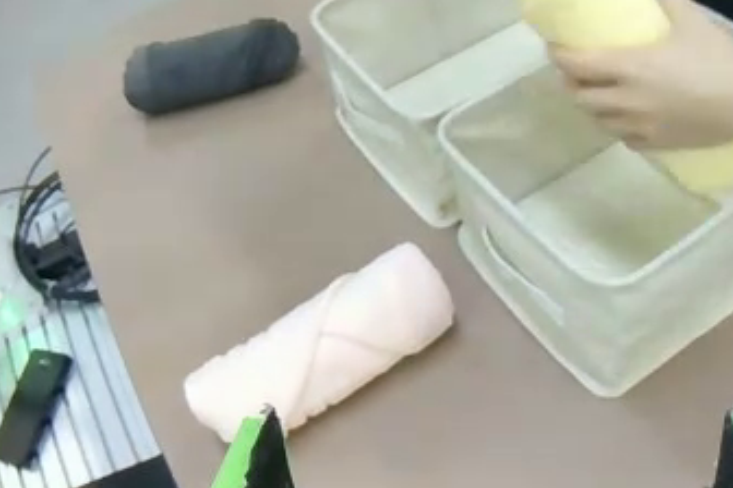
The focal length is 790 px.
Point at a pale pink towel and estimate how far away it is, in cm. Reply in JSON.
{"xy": [378, 316], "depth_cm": 60.0}
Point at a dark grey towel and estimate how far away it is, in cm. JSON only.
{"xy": [173, 77], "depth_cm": 84.9}
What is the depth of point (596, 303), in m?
0.53
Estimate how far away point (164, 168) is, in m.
0.83
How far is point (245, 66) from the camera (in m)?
0.86
